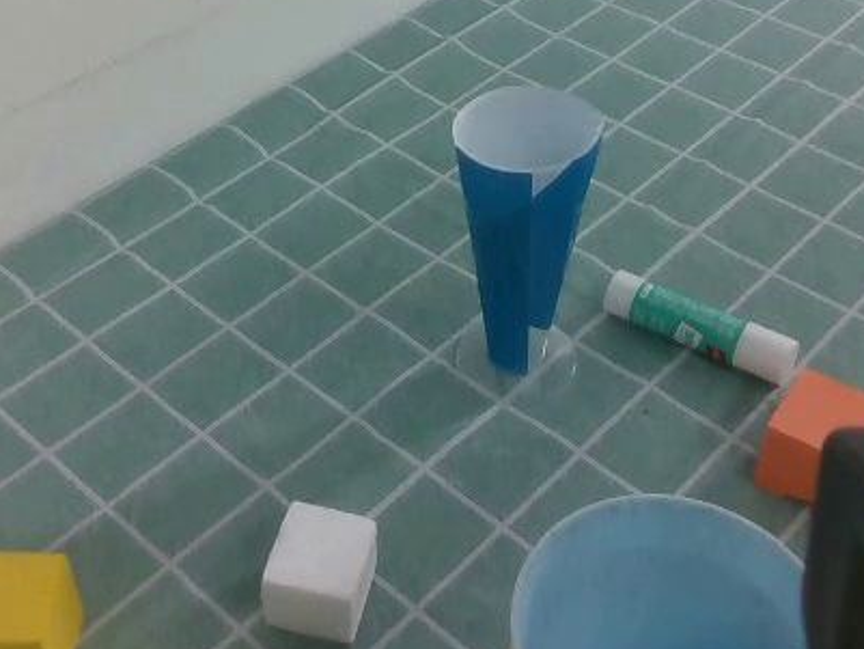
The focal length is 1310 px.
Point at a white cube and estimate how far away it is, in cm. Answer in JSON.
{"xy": [319, 565], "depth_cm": 45.9}
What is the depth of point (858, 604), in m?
0.10
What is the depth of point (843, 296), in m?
0.61
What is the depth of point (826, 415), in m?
0.51
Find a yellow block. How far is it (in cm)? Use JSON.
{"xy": [14, 617], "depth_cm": 44.1}
